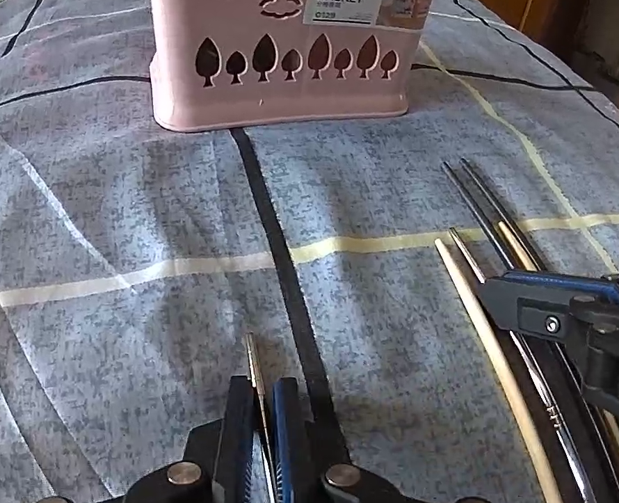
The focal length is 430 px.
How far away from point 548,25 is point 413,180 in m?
1.919

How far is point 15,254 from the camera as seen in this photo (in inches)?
5.49

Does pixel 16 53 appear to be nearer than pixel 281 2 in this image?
No

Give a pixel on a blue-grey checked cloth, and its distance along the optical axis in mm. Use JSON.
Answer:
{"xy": [62, 210], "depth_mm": 156}

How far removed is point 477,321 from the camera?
0.500 ft

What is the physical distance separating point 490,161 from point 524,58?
0.757ft

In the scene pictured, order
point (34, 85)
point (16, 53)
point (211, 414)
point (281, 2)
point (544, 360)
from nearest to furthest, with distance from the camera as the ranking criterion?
point (211, 414) → point (544, 360) → point (281, 2) → point (34, 85) → point (16, 53)

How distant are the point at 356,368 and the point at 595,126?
31.1 cm

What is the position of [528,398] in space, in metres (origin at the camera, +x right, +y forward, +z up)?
(0.082, 0.136, -0.052)

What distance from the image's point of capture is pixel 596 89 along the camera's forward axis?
0.352 m

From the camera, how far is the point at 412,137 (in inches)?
8.75

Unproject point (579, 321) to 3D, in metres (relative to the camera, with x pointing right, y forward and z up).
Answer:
(0.079, 0.106, -0.019)

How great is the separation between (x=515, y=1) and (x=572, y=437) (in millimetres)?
1814

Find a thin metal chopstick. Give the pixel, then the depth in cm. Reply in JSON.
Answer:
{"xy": [252, 357], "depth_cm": 13.1}

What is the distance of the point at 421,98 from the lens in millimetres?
256

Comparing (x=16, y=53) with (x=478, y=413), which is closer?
(x=478, y=413)

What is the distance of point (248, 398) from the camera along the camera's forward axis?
0.352 ft

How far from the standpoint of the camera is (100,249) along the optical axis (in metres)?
0.148

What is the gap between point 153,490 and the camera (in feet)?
0.218
